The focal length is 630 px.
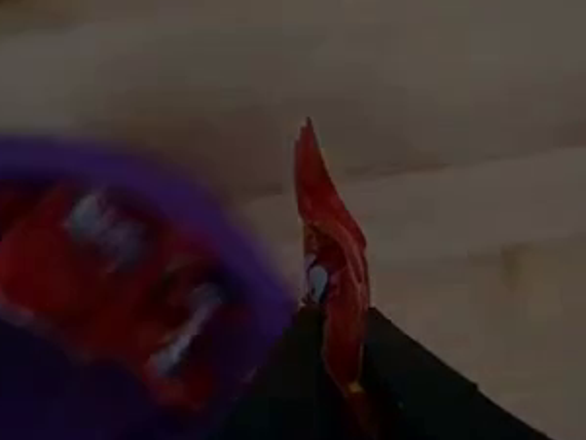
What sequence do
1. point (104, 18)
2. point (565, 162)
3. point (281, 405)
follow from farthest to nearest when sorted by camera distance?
point (565, 162) > point (104, 18) > point (281, 405)

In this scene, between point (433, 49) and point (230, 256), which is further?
point (433, 49)

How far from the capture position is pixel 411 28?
11.46 inches

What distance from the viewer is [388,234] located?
0.32 m

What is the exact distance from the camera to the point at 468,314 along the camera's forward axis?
340 mm

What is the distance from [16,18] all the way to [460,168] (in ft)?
0.72

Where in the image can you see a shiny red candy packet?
(328,248)

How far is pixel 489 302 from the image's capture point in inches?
13.30

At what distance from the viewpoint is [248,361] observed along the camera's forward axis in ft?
0.85

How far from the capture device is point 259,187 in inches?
12.32

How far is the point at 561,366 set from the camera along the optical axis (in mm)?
352

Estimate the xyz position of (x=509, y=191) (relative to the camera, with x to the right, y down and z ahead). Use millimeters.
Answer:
(109, -14, 318)

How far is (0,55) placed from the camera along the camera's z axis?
11.35 inches

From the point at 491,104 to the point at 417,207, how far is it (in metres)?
0.06

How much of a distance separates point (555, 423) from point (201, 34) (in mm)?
291

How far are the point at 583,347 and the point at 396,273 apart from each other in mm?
116

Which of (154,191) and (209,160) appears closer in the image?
(154,191)

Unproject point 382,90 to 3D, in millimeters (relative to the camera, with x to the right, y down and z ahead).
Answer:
(42, -61, 300)
